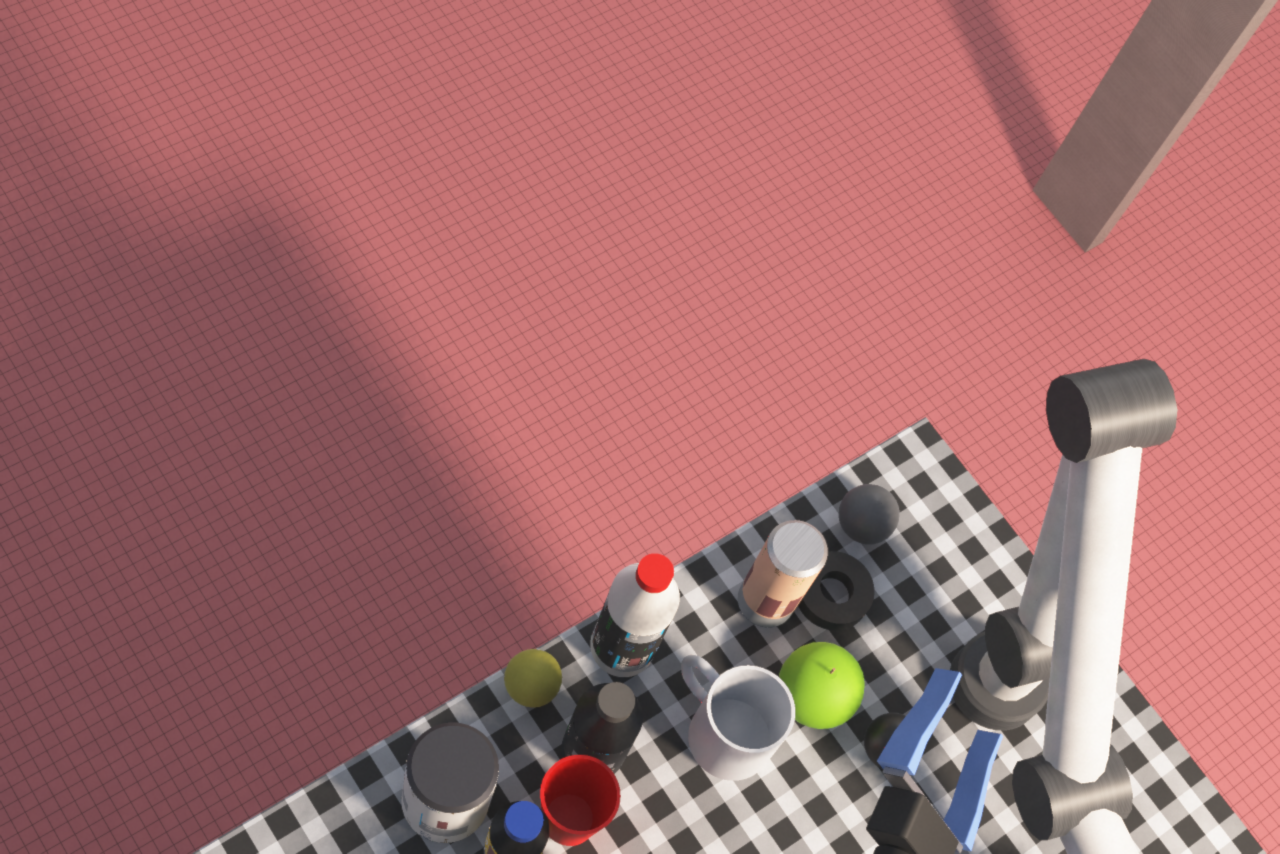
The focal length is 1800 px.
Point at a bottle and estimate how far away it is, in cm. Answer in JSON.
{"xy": [604, 724], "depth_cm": 145.7}
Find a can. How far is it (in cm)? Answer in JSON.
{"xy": [782, 573], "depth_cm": 153.3}
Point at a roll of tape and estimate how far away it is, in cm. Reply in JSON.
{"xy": [854, 585], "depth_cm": 165.8}
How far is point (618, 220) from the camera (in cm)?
288.5
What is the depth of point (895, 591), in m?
1.683
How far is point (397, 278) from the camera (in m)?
2.775
